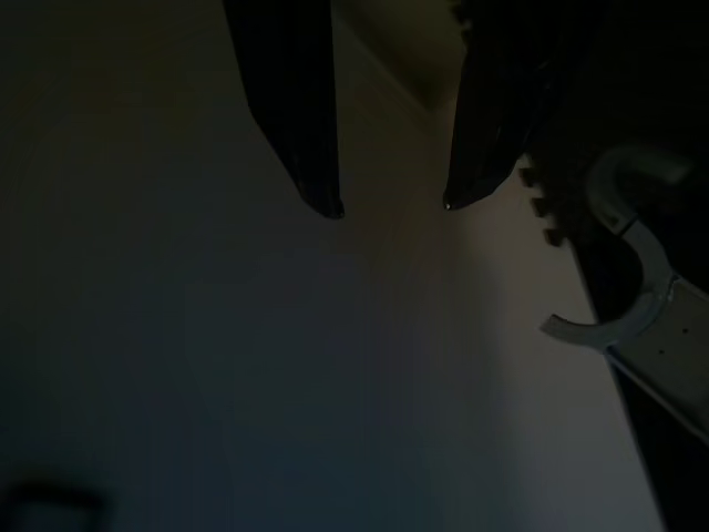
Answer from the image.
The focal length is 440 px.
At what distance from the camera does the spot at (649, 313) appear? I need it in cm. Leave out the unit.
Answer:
19.6
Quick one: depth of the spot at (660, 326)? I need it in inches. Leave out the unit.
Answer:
7.6
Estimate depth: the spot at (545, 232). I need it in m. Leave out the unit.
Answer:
0.717
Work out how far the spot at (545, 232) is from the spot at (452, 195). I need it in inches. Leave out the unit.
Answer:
26.5
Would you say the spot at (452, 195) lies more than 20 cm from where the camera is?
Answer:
Nope.
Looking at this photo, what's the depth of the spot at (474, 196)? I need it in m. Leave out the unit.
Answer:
0.096
